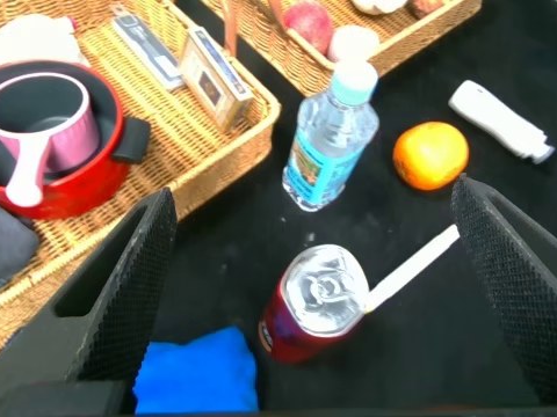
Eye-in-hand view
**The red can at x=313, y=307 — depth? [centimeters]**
Roughly 21.4 centimeters.

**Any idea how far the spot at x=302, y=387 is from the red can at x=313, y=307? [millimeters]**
153 millimeters or so.

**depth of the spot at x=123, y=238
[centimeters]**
Roughly 9.7 centimeters.

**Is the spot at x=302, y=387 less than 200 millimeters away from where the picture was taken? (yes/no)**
No

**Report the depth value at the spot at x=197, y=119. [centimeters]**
I'd say 43.6 centimeters.

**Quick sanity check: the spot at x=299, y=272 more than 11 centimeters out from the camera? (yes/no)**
Yes

